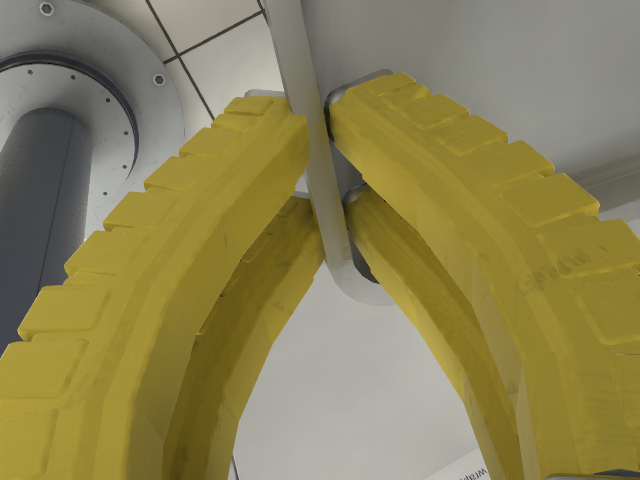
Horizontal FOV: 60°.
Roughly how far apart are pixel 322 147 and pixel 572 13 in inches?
3.40

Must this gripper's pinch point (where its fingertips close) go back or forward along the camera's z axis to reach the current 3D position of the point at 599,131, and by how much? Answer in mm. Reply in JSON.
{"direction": "forward", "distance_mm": 34}

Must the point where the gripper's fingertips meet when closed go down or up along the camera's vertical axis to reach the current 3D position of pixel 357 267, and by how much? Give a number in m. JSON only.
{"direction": "down", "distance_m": 0.027}

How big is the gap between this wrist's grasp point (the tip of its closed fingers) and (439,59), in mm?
42

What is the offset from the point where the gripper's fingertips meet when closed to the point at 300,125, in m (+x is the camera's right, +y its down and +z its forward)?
(-0.007, -0.006, -0.022)

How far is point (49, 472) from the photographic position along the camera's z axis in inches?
2.64

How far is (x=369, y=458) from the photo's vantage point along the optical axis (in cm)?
74.6

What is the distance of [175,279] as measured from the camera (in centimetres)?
9.1

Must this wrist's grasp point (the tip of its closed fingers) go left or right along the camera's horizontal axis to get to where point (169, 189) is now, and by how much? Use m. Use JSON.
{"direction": "left", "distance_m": 0.032}

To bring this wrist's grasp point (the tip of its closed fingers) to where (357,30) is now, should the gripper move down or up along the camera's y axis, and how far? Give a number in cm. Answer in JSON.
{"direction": "up", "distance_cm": 3.4}

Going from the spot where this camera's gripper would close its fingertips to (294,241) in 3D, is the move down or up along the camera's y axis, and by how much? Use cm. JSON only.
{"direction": "down", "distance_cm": 2.0}

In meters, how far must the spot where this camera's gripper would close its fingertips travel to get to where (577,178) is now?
0.086

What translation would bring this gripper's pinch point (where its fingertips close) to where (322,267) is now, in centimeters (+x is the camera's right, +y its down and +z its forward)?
(0.2, 7.4, 96.2)

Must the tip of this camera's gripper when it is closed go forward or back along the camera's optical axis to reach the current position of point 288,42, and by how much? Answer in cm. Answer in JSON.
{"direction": "back", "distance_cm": 2.9}

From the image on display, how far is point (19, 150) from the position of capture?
87.8 centimetres

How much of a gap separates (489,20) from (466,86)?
18mm

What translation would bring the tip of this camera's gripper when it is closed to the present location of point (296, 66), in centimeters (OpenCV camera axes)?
(-0.8, -1.7, -2.6)

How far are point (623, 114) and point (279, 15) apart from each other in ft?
0.407

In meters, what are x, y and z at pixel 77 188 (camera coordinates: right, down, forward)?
(-0.373, -0.079, 0.860)

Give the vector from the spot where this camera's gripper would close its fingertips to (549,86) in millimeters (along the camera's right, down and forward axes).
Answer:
(65, -26, 20)
